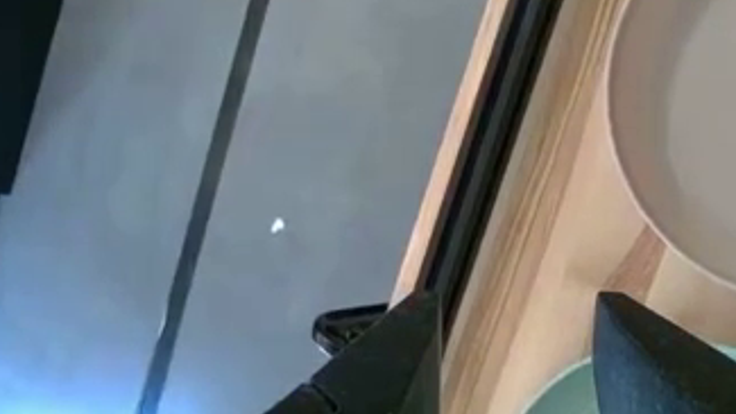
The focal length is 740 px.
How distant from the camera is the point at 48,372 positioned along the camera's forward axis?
248.3 centimetres

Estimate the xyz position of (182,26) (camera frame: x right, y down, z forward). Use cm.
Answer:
(-50.1, -49.7, 208.2)

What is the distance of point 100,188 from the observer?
2.32 m

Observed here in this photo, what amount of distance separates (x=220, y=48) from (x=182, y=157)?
314mm

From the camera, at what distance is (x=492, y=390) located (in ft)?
1.26

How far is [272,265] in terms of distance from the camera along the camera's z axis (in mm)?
1791

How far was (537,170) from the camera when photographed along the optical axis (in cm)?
37.2

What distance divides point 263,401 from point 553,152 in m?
1.55

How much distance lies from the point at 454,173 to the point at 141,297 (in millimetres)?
1909

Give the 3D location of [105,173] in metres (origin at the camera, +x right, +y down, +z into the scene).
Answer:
(-0.777, -0.102, 2.308)

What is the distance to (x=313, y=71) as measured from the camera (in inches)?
67.62

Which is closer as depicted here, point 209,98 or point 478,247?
point 478,247

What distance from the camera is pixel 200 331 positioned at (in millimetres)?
1969

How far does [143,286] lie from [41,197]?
0.66m

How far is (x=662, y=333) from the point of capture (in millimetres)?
86

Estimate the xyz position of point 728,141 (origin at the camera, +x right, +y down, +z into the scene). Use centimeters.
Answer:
(16.0, -2.9, 30.9)

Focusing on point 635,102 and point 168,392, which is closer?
point 635,102

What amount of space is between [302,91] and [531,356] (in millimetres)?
1435

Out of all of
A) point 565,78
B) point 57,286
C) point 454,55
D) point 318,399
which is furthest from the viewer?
point 57,286

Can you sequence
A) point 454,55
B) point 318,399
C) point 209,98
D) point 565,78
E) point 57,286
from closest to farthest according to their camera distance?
point 318,399, point 565,78, point 454,55, point 209,98, point 57,286

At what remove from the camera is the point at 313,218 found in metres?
1.70

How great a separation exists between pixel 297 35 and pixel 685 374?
1.75 metres
